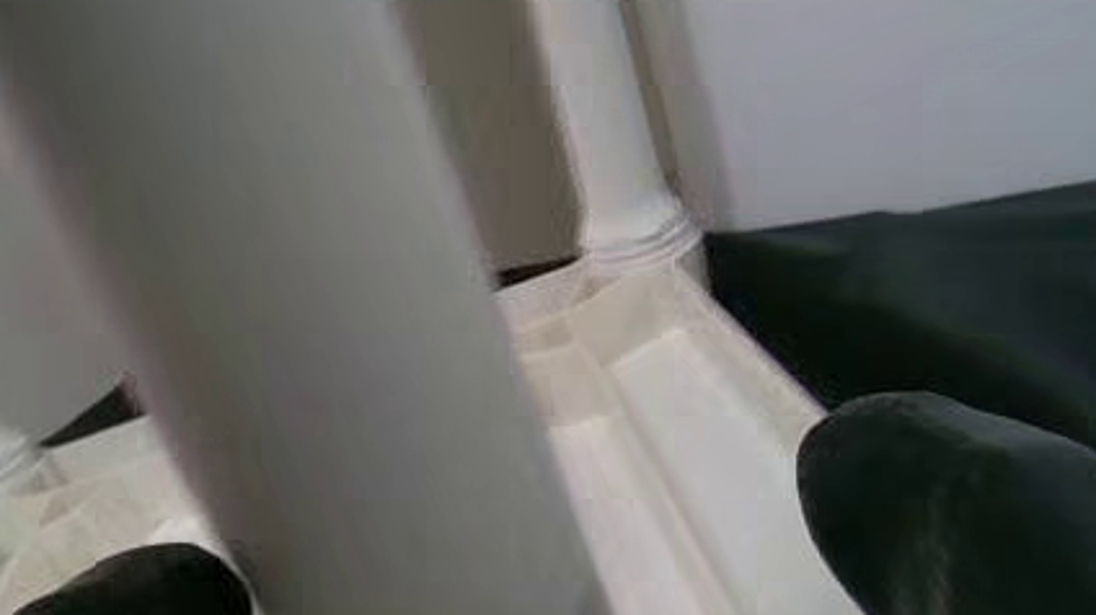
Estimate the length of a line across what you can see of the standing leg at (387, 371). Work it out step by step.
Real size ≈ 2.9 cm
Edges: (183, 477), (500, 314)
Size in the image = √((500 - 183)² + (477 - 314)²) = 356 px
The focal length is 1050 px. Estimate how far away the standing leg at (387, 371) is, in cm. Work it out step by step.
Distance = focal length · real size / size in the image = 1050 · 2.9 / 356 = 8.6 cm
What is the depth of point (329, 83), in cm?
7.1
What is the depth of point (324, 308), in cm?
7.5
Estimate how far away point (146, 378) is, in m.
0.08
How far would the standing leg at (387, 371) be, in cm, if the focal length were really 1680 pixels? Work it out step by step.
Distance = focal length · real size / size in the image = 1680 · 2.9 / 356 = 13.7 cm
